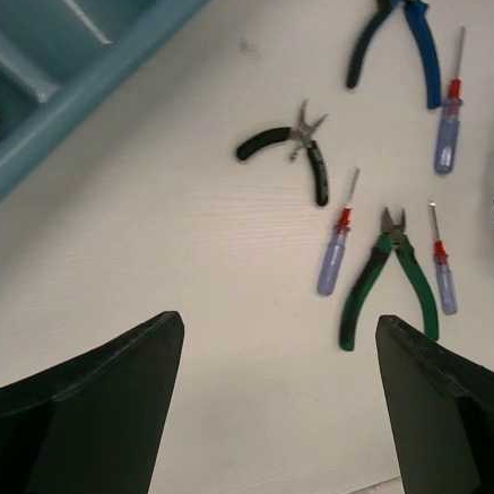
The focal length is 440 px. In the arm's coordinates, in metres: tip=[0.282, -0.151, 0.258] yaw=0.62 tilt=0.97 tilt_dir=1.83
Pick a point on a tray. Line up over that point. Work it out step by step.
Tray: pixel (53, 102)
Spot straight below the gripper: (158, 291)
Gap right in the picture ≈ -0.075 m
Gap up in the picture ≈ 0.112 m
Picture right, in the arm's axes = (cos(yaw), sin(yaw)) = (cos(0.62), sin(0.62)) = (0.814, 0.581)
Picture up, in the arm's axes = (-sin(yaw), cos(yaw)) = (-0.581, 0.814)
Move = gap right × picture right + gap up × picture up = -0.075 × (0.814, 0.581) + 0.112 × (-0.581, 0.814) = (-0.126, 0.048) m
Goal = tip + move = (0.282, -0.151) + (-0.126, 0.048) = (0.156, -0.103) m
Distance to move = √((-0.126)² + 0.048²) = 0.135 m
Lined up before the move (within 0.02 m)? 0.135 ≥ 0.02, so no
